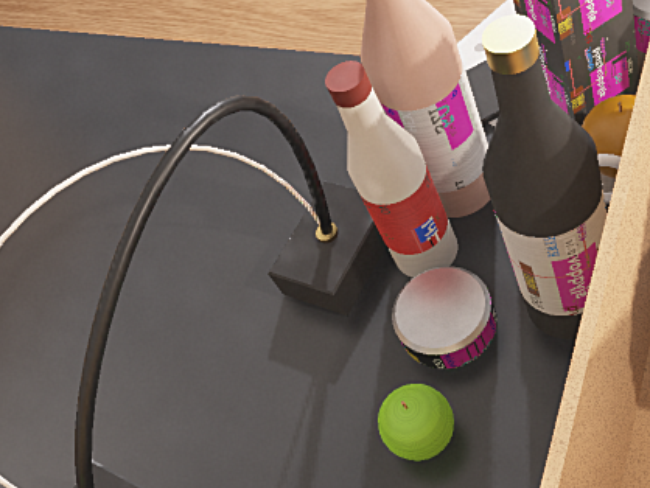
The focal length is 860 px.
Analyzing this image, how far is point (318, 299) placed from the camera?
0.785 meters

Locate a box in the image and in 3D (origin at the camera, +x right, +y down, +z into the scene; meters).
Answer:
[576,3], at (0.199, -0.190, 0.680)

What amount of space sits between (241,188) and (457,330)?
32.9cm

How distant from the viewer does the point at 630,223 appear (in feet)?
1.691

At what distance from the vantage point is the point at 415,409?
25.58 inches

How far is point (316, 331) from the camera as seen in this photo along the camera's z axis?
31.04 inches

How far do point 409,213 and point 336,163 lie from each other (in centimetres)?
21.0

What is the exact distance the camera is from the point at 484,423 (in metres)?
0.682

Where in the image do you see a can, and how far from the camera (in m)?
[445,317], 0.708 m

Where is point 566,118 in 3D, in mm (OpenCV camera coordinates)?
(153, -79, 541)

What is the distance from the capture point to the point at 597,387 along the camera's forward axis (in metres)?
0.481

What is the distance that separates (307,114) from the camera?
955 mm

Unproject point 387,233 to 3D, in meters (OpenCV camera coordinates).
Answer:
(0.054, -0.009, 0.733)

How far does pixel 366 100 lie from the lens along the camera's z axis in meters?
0.625

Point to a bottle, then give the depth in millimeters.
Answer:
(391, 176), 669 millimeters
